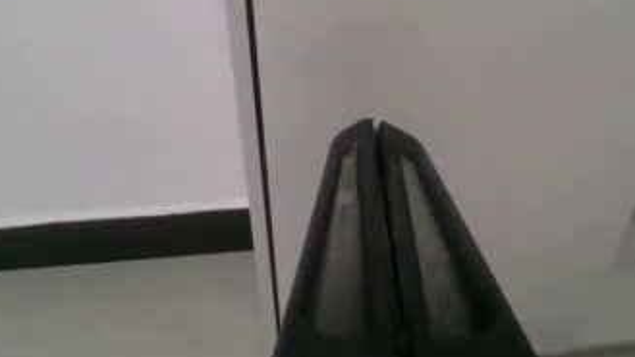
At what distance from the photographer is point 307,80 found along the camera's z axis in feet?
0.900

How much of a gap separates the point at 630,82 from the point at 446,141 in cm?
9.1

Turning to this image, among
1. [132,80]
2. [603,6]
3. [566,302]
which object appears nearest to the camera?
[603,6]

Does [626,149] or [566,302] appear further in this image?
[566,302]

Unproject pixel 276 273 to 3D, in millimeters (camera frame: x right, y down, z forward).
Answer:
(-23, 53, 359)

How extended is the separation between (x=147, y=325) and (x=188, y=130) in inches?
8.17

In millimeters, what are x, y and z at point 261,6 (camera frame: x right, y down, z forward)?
(-22, -68, 248)

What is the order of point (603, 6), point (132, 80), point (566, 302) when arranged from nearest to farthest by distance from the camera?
point (603, 6)
point (566, 302)
point (132, 80)

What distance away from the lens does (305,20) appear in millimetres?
255

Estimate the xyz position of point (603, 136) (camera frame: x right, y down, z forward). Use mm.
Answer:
(145, -22, 320)

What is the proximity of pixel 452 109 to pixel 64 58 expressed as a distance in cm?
37.6

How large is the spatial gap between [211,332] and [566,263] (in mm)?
378

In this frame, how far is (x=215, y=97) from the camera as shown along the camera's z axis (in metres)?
0.581

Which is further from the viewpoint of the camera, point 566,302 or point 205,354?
point 205,354

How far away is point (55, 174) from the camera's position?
0.623 metres

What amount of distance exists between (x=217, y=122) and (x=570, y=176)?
0.353m

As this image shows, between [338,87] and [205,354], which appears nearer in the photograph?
[338,87]

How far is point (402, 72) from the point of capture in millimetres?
279

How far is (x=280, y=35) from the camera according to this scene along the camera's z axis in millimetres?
258

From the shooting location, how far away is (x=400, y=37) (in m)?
0.266

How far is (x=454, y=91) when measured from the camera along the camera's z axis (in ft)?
0.949

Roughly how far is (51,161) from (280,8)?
438 mm

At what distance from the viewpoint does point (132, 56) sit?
545mm
